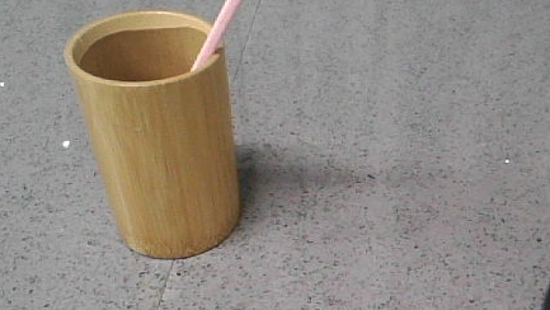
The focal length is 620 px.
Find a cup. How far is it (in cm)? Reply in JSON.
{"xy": [158, 116], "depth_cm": 32.6}
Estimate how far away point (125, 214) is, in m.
0.380
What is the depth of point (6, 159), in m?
0.467
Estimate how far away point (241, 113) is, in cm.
51.9
